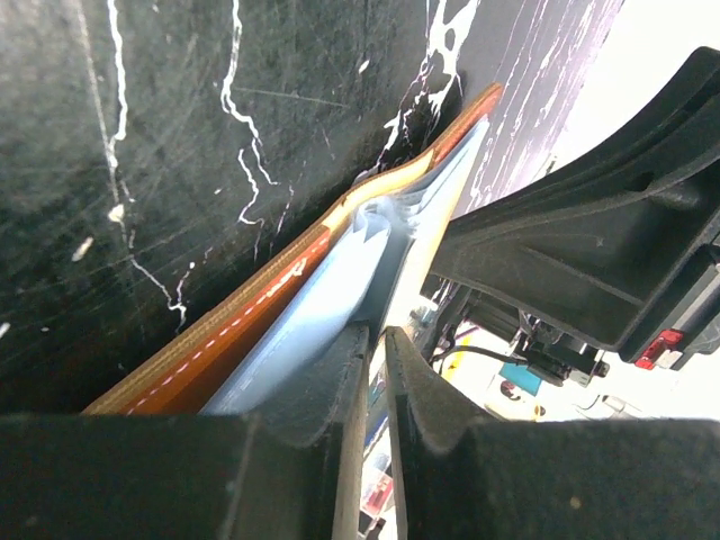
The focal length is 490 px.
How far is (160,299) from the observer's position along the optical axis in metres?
0.07

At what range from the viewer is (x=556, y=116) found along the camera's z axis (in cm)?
45.7

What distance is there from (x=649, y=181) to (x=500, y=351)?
0.39 metres

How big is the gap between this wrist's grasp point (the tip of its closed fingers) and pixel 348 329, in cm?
1.6

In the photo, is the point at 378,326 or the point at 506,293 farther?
the point at 506,293

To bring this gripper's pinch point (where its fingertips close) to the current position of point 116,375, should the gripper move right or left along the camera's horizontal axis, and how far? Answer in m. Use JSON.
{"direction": "left", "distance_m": 0.040}

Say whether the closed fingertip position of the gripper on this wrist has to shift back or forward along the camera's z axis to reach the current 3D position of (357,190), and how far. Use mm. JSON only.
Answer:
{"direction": "back", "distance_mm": 38}

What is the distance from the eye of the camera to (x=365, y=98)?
3.85 inches

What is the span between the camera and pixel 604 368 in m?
0.43

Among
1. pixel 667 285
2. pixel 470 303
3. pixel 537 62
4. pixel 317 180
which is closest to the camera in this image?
pixel 317 180

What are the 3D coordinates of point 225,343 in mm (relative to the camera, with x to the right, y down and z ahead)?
(-23, 13, 84)

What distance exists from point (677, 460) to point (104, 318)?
0.06 metres

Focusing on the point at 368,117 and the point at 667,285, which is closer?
the point at 368,117

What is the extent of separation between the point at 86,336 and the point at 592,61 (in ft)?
1.91

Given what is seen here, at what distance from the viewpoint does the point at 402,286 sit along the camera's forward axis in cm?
14.1

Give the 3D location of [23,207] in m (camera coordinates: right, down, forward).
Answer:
(-0.032, -0.006, 0.048)

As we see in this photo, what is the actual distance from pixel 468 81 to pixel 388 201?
0.206 ft

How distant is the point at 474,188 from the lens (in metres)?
0.26

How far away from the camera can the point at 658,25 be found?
53.1cm

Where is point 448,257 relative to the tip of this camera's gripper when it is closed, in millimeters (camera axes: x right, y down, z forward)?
(30, -24, 39)

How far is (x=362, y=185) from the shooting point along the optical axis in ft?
0.37

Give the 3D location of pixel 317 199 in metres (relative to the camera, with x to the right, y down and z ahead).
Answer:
(-0.009, -0.015, 0.102)

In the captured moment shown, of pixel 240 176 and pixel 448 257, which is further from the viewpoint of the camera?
pixel 448 257

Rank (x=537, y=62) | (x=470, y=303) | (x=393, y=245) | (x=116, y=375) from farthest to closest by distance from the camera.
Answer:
(x=470, y=303), (x=537, y=62), (x=393, y=245), (x=116, y=375)

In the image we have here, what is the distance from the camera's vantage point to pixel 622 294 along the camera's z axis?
6.63 inches

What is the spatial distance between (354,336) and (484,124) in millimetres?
86

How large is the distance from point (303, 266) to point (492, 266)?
107 mm
